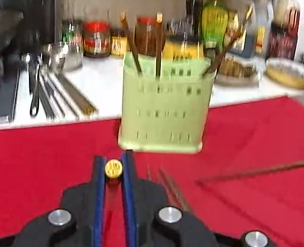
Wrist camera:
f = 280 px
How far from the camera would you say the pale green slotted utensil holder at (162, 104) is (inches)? roughly 16.2 in
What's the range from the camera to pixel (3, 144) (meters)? roughly 0.411 m
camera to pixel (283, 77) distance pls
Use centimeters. roughly 75.7 cm
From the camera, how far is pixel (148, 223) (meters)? roughly 0.082 m
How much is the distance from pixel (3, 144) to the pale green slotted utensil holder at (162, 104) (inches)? roughly 10.5 in
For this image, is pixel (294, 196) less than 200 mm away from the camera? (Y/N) N
